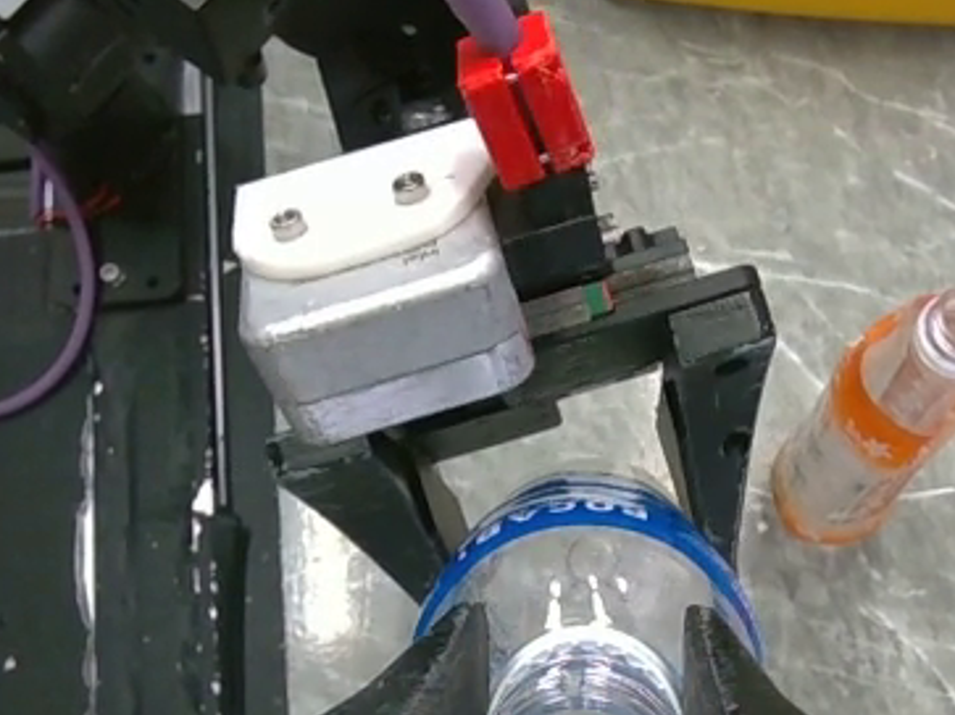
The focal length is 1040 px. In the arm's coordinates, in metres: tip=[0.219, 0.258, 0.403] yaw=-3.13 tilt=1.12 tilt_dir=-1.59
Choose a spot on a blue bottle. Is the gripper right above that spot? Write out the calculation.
Blue bottle: at (559, 519)
Going straight down, the gripper lands at: (585, 632)
Gap right in the picture ≈ -0.005 m
Gap up in the picture ≈ 0.020 m
Picture right, in the arm's axes = (cos(yaw), sin(yaw)) = (cos(-3.13), sin(-3.13)) = (-1.000, -0.012)
Picture up, in the arm's axes = (-sin(yaw), cos(yaw)) = (0.012, -1.000)
Move = gap right × picture right + gap up × picture up = -0.005 × (-1.000, -0.012) + 0.020 × (0.012, -1.000) = (0.005, -0.020) m
Goal = tip + move = (0.219, 0.258) + (0.005, -0.020) = (0.224, 0.238) m
Distance to move = √(0.005² + (-0.020)²) = 0.021 m
Lined up (within 0.02 m)? 0.021 ≥ 0.02, so no
